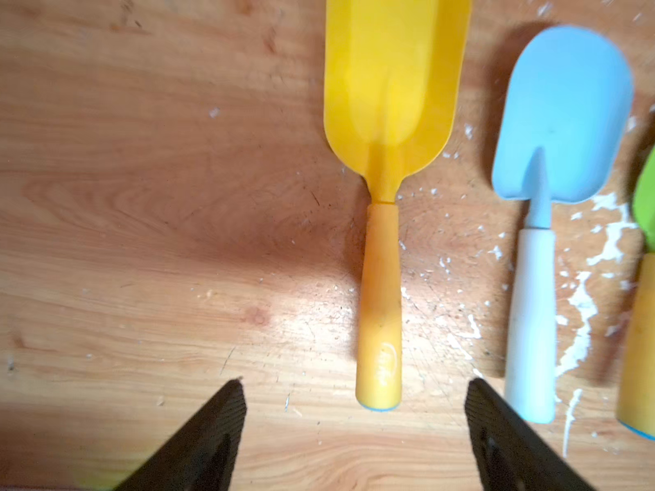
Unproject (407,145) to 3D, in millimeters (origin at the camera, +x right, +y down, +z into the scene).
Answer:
(46, -53, 150)

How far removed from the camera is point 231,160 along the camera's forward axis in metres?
0.15

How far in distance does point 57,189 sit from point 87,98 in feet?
0.15

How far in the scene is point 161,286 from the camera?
166 mm

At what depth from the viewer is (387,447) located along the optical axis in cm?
18.4

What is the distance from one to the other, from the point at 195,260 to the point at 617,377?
11.41 inches

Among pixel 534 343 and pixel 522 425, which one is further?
pixel 534 343

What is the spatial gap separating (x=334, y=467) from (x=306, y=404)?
4.8 cm

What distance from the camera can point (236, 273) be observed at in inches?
6.47

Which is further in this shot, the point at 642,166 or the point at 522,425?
the point at 642,166

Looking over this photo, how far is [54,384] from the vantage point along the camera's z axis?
176mm

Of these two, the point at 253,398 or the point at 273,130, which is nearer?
the point at 273,130

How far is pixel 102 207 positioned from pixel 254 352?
0.11 metres

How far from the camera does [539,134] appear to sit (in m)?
0.15

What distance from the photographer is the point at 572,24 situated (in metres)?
0.14

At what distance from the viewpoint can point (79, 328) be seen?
170 millimetres

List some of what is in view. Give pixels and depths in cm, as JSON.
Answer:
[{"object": "yellow shovel", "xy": [383, 107], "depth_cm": 14.7}]

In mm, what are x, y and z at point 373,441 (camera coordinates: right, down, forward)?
(32, 121, 183)
